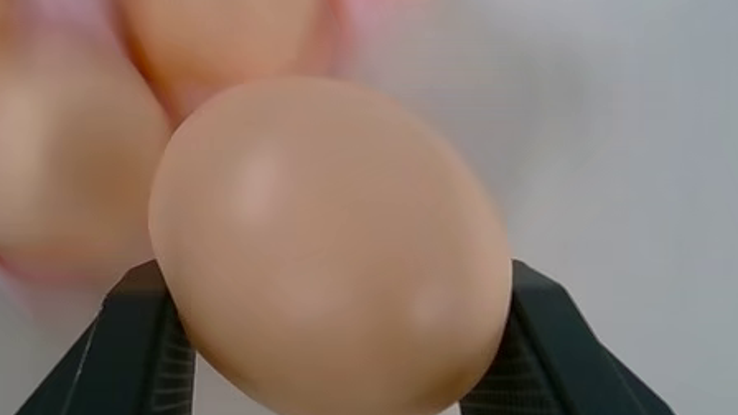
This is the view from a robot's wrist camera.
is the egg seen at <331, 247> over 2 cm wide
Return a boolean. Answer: True
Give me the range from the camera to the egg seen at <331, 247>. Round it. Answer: About 3 in.
